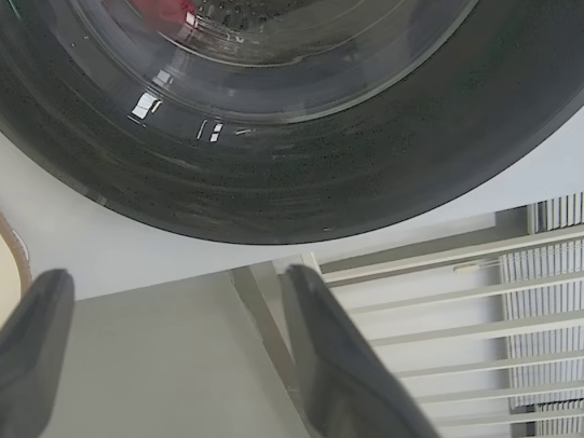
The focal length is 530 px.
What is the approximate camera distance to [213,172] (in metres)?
0.416

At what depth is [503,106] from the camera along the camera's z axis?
0.386 metres

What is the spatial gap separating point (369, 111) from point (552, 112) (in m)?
0.113

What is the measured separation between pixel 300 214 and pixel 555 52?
0.196m

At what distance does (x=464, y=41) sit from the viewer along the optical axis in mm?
381

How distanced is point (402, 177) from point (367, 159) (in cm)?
2.8

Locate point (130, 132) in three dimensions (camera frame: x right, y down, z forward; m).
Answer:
(-0.124, -0.067, 0.396)

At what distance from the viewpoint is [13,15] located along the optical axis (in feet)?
1.104

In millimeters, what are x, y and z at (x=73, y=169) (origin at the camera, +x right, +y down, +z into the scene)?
(-167, -37, 387)

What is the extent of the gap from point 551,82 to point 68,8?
334mm

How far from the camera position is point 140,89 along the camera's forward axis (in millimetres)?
405

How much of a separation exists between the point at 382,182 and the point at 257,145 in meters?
0.097

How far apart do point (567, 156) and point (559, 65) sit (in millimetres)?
122

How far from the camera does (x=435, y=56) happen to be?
39.2 centimetres

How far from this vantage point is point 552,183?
48.1 centimetres

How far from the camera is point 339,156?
41.7 cm

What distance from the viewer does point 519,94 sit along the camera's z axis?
0.380 metres

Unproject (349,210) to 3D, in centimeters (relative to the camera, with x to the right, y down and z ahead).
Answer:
(4.2, -0.6, 42.5)
